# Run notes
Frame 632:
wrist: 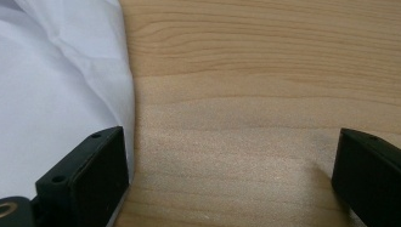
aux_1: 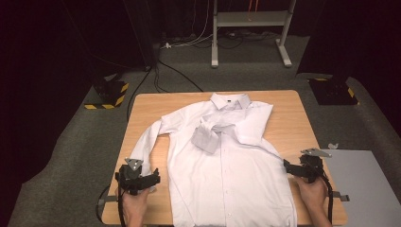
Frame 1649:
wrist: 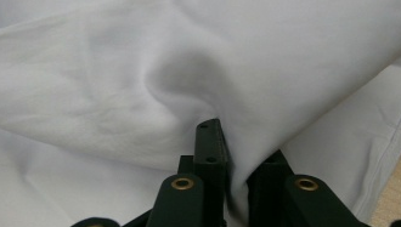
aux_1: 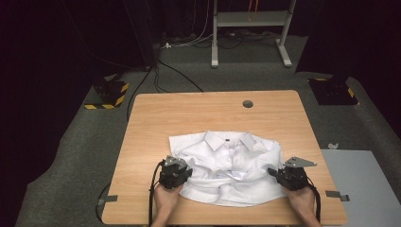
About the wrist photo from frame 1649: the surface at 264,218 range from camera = 7.2 centimetres
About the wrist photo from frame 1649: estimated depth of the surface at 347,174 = 9.0 centimetres
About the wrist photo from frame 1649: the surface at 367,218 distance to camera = 9.2 centimetres
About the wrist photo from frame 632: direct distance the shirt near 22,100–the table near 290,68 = 12.6 centimetres
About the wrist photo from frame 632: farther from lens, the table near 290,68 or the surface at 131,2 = the surface at 131,2
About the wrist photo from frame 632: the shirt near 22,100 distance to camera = 12.1 centimetres
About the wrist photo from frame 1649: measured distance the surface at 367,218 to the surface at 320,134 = 3.5 centimetres
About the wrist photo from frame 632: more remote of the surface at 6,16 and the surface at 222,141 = the surface at 6,16
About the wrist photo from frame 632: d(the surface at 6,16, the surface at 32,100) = 6.2 centimetres
